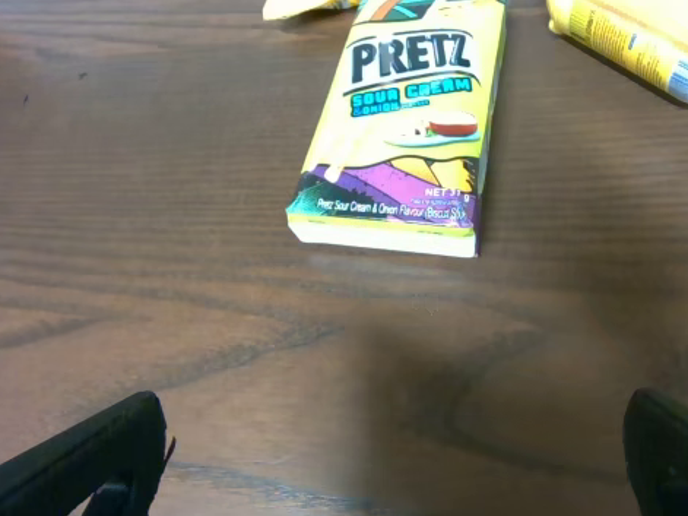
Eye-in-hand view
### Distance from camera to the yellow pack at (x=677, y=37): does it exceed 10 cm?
yes

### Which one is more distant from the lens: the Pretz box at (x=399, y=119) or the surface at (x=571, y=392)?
the Pretz box at (x=399, y=119)

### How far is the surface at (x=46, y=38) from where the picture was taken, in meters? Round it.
roughly 0.34 m

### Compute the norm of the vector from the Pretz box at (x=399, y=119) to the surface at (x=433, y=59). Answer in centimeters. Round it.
roughly 4 cm

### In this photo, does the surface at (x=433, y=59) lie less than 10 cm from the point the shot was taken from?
no

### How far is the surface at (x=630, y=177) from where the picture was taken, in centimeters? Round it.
roughly 20 cm

